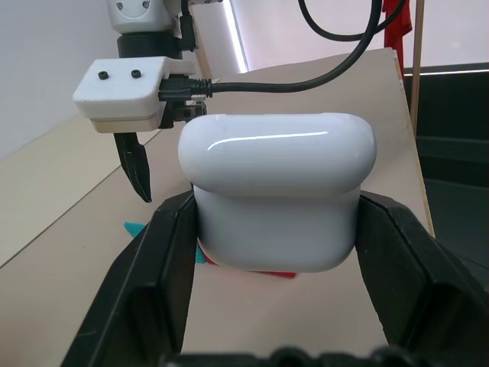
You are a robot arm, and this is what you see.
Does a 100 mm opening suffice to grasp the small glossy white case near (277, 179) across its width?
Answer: Yes
